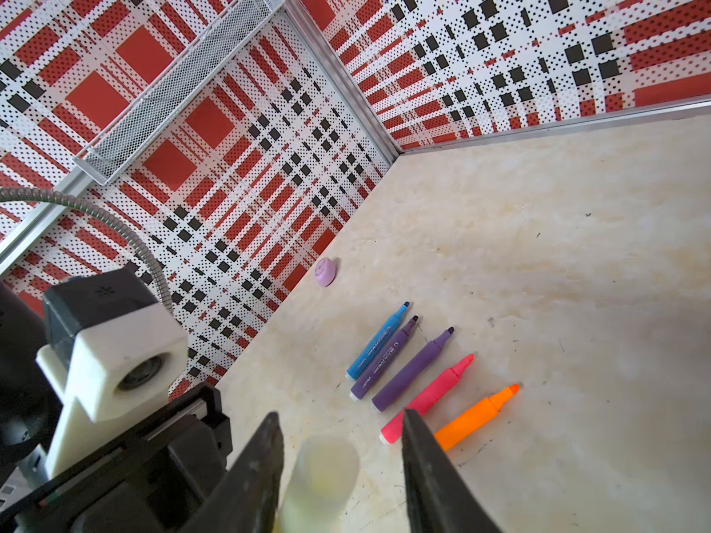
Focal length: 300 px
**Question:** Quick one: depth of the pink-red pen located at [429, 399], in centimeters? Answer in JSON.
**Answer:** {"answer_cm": 30.7}

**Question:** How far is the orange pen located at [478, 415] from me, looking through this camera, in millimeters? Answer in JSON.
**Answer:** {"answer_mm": 267}

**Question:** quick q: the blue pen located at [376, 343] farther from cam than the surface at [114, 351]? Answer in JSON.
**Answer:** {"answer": true}

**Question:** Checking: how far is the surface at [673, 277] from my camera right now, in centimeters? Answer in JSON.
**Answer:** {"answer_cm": 24.9}

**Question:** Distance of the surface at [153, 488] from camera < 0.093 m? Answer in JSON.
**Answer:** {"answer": false}

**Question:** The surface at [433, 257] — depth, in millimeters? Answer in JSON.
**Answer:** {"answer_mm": 441}

